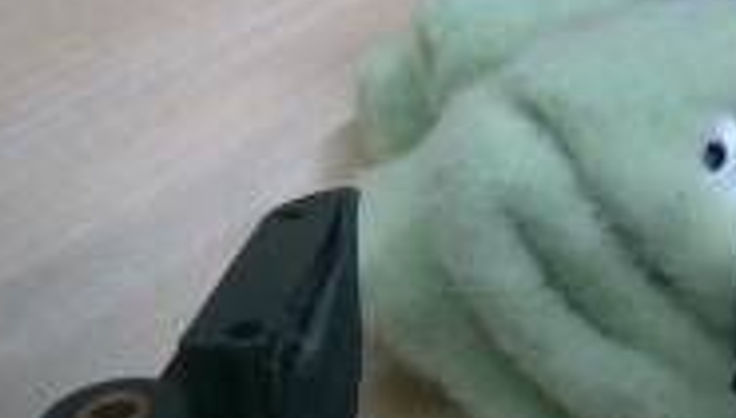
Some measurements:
Q: Order point (240, 93) and point (403, 236) by distance to the camera: which is closest? Answer in a sentence.
A: Comparing point (240, 93) and point (403, 236), the smaller distance from the camera belongs to point (403, 236).
Q: Has point (53, 173) got more than 8 in of space between it and the camera?
A: No
Q: Calculate the distance from point (240, 93) to the green plush toy @ (622, 252). No need to be exact. Tell me briefly.
A: Straight-line distance, point (240, 93) to the green plush toy @ (622, 252): 3 in.
Q: Is the camera more than 10 in away from the green plush toy @ (622, 252)?
A: No
Q: what is distance between point (455, 364) and point (53, 173)
No need to be exact. Answer in a sentence.
A: In the real scene, point (455, 364) and point (53, 173) are separated by 3 in, point to point.
Q: What's the camera's distance to point (25, 85)? No need to be exact. Answer in a sentence.
A: Relative to the camera, point (25, 85) sits at a depth of 6 in.
Q: What depth does the camera see point (455, 364) at? No need to be exact. Tell me briefly.
A: The camera's distance to point (455, 364) comes out to 5 in.
Q: How far is point (403, 236) to point (25, 85)? No need to be exact. Answer in a sentence.
A: Taking depth into account, point (403, 236) and point (25, 85) are 3 in apart.
